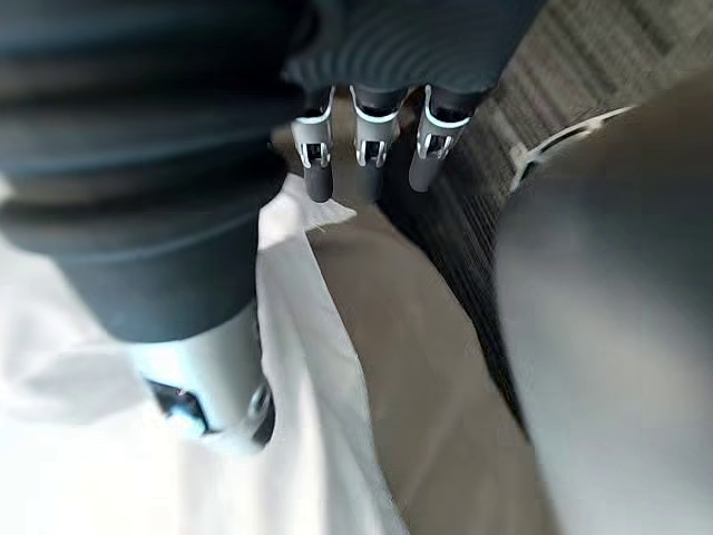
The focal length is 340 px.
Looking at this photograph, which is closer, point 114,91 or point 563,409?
point 114,91

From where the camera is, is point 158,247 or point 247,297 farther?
point 247,297

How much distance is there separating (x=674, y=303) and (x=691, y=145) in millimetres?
37

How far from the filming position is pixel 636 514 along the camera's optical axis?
7.0cm

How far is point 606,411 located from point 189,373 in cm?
9.5

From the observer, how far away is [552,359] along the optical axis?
0.09 m

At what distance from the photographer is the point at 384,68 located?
0.06 meters

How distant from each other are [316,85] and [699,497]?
108mm

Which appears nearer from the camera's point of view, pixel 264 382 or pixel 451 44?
pixel 451 44

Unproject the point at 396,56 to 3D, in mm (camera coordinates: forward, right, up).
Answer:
(61, 9, 41)

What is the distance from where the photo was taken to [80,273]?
61mm

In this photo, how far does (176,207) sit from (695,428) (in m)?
0.10

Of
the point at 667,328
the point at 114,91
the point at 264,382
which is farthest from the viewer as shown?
the point at 264,382

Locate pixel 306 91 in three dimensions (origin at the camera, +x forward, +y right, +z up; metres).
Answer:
(0.065, -0.008, 0.036)

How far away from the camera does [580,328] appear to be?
0.08 metres

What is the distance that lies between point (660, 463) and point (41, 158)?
119 mm

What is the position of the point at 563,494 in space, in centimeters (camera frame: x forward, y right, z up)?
(8.9, 5.7, -5.7)

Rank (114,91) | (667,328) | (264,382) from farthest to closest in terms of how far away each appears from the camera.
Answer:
(264,382) > (667,328) > (114,91)

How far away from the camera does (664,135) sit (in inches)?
3.12

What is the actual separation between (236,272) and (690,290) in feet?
0.30

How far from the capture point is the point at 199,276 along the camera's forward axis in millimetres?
66

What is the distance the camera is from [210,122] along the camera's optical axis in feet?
0.16

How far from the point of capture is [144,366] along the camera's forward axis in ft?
0.26
